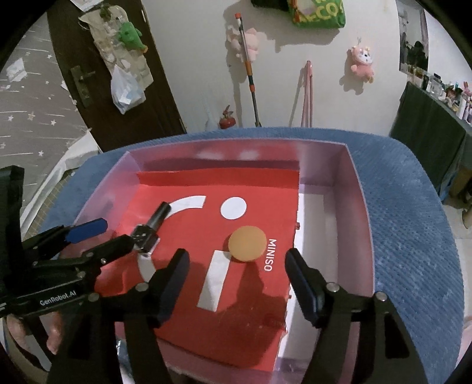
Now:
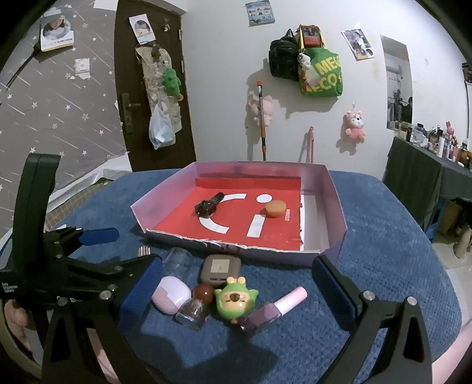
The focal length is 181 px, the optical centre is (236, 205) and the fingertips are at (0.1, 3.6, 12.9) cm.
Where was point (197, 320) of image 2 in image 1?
out of view
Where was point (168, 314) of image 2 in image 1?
out of view
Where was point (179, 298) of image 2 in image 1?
out of view
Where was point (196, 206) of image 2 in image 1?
[130, 238]
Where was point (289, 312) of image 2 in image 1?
out of view
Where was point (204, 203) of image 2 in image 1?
[138, 233]
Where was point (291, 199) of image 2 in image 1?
[280, 211]
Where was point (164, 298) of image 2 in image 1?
out of view
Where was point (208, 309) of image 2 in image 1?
out of view
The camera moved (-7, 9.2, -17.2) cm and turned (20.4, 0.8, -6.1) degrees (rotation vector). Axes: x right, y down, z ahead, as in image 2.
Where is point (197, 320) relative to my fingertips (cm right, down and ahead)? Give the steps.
Same point in image 1: out of view, so can't triangulate
Estimated depth ~ 15.1 cm
Right of the camera ~ -3.8 cm
Down from the camera ~ 11.5 cm
Offset = (right, down, depth) - fingertips = (-3.8, 11.5, 15.1) - (0.1, 3.6, 12.9) = (-3.9, 7.9, 2.2) cm
Between the fingers? no
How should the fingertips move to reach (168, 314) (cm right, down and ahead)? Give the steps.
Same point in image 1: out of view, so can't triangulate
Estimated depth ~ 16.7 cm
Right of the camera ~ -7.7 cm
Down from the camera ~ 12.3 cm
Offset = (right, down, depth) - fingertips = (-7.7, 12.3, 16.7) - (0.1, 3.6, 12.9) = (-7.8, 8.7, 3.8) cm
Between the fingers? no
